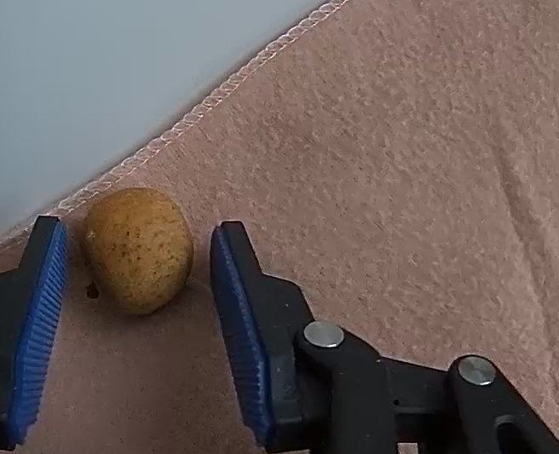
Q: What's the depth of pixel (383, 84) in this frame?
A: Maybe 136 mm.
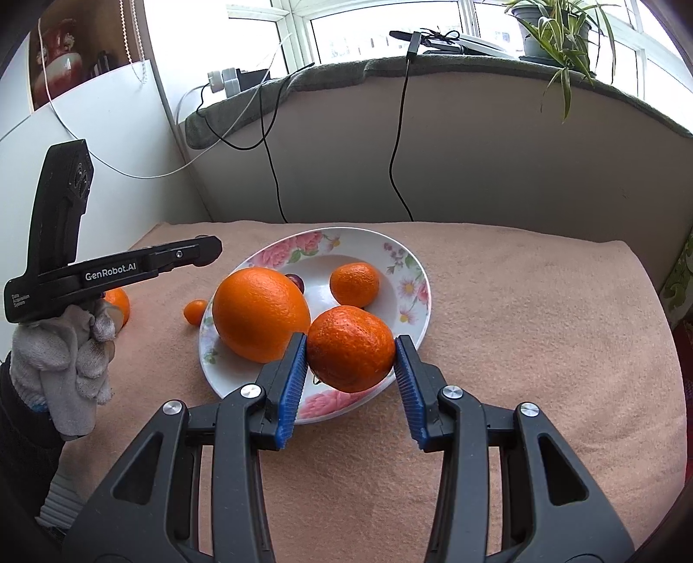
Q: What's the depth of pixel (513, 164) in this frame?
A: Maybe 321 mm.
